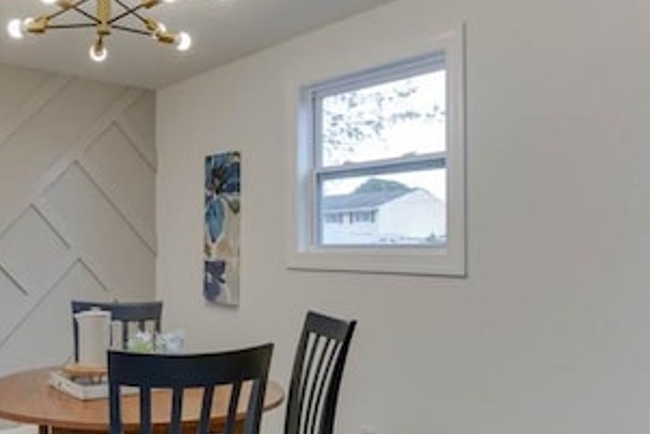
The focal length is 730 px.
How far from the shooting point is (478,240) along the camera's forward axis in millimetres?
3042

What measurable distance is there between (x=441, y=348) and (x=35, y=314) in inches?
95.6

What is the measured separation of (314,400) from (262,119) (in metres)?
1.83

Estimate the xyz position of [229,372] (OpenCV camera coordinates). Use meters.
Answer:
(-0.24, 0.39, 1.80)

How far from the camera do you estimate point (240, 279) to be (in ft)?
13.6

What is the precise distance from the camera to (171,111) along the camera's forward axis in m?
4.70

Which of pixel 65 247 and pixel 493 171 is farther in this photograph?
pixel 65 247

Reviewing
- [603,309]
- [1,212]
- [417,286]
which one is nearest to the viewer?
[603,309]

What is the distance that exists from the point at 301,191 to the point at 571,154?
1.42m

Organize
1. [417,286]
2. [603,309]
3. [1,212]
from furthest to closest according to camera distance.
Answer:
[1,212] → [417,286] → [603,309]

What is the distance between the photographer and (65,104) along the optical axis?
171 inches

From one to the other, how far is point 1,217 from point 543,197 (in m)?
2.90

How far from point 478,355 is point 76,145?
2.72 meters

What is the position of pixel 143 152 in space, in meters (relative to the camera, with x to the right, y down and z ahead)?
(-1.22, -0.43, 4.76)

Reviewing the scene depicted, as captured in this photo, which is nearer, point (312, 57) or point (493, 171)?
point (493, 171)

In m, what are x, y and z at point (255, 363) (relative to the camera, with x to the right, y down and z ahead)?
(-0.18, 0.38, 1.86)

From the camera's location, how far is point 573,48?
2785mm

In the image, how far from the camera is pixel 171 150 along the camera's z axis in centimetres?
470

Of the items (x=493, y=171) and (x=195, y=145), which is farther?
(x=195, y=145)

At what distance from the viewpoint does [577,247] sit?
9.04 ft

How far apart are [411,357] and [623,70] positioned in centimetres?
138

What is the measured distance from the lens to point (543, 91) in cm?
287

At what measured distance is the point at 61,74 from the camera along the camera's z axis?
431 centimetres
